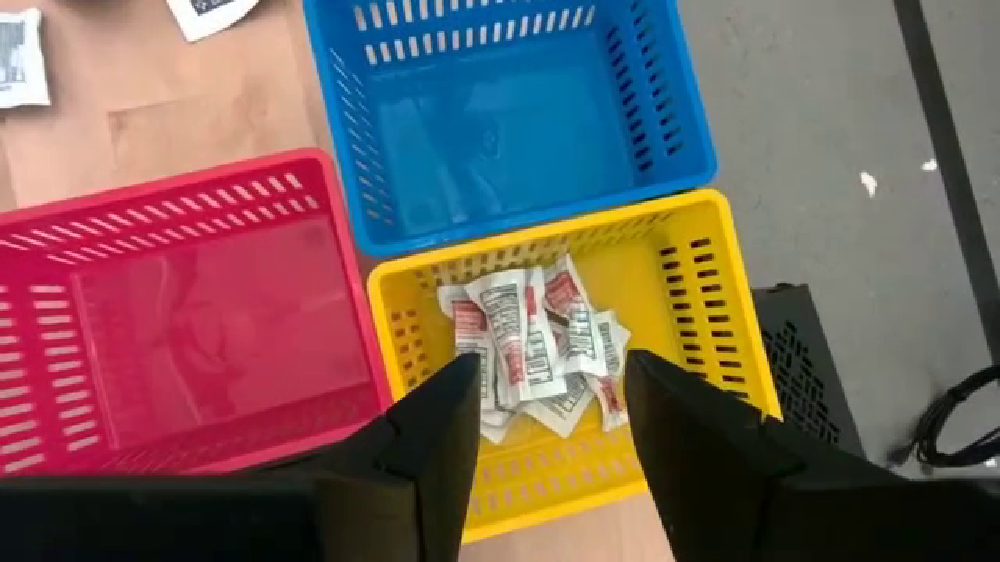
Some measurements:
<question>Robot, is the white packet at pixel (22, 61) under 0.6 meters from your finger tips? (yes/no)</question>
<answer>Yes</answer>
<question>Based on this wrist cam shot, is the yellow tray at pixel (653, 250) left of where the TCP is now? (yes/no)</question>
<answer>No</answer>
<question>Going 0.06 meters along the direction the fingers point: short of the yellow tray still? (yes/no)</question>
<answer>Yes</answer>
